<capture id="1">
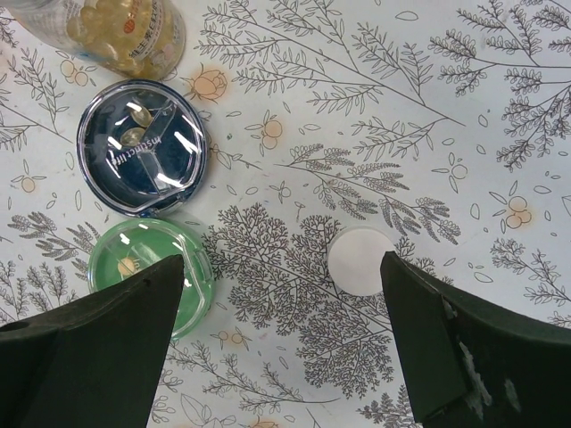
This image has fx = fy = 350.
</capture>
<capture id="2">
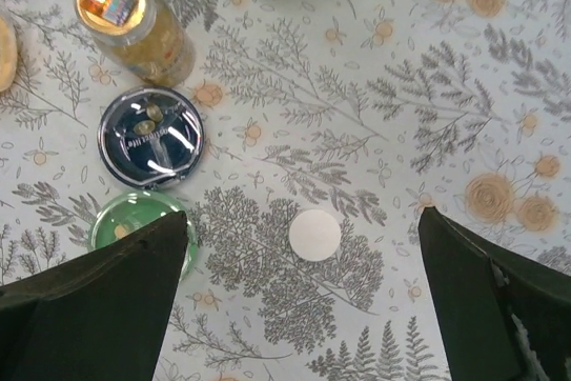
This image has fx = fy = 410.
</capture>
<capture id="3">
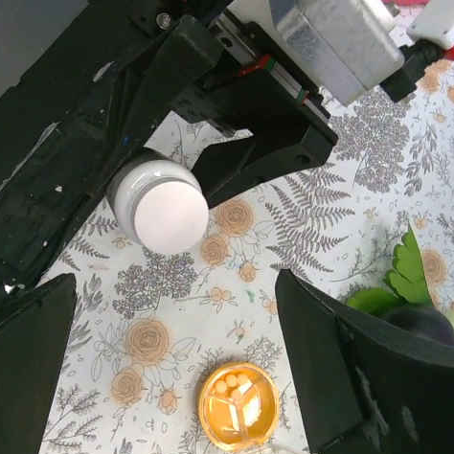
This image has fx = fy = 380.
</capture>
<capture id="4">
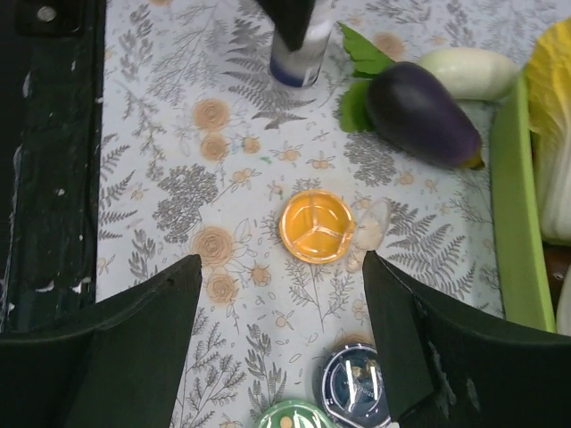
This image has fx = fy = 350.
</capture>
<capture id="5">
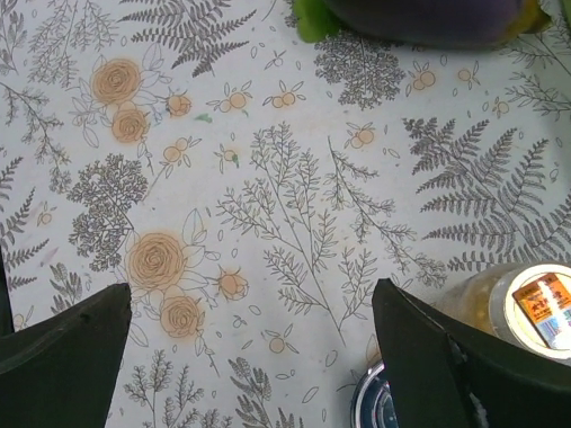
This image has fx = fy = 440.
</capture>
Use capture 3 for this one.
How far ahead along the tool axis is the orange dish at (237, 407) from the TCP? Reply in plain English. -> Depth-wise, along the approach, the orange dish at (237, 407) lies in front of the fingers by 16 mm.
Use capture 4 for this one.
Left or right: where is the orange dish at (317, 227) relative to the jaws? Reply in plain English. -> To center on the orange dish at (317, 227), the arm must translate right.
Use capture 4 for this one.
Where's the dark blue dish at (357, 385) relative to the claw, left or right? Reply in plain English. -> Measured against the claw, the dark blue dish at (357, 385) lies right.
